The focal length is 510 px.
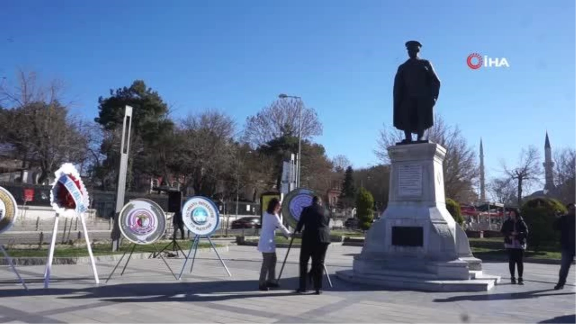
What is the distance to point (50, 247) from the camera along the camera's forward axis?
9.48 metres

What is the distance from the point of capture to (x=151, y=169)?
57.5m

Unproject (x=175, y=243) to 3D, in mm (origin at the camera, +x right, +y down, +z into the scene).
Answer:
(-3588, 2586, 16125)

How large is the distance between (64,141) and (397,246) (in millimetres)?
40015

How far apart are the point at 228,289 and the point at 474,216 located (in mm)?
50785

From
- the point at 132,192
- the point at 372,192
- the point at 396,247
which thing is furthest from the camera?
the point at 372,192

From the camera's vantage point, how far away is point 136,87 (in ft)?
183

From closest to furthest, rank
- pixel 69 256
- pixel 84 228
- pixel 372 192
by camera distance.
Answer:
1. pixel 84 228
2. pixel 69 256
3. pixel 372 192

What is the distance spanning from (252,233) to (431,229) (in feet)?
93.8

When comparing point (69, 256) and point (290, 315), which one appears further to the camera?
point (69, 256)

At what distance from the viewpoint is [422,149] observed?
11734mm

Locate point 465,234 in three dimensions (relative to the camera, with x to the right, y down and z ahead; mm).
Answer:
(4084, 1680, 11648)

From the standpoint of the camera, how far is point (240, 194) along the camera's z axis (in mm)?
65250

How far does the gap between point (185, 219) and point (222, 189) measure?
49.4 m

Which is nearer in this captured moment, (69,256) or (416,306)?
(416,306)

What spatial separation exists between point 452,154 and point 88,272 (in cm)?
3524

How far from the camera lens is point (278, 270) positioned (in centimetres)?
1362

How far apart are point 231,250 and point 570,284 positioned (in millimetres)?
12928

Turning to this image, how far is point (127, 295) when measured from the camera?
8680 millimetres

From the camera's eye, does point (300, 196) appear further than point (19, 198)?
No

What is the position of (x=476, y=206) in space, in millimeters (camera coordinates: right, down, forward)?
(21624, 5069, 58062)

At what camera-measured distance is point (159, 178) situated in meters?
64.6

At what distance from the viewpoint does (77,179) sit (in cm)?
1017
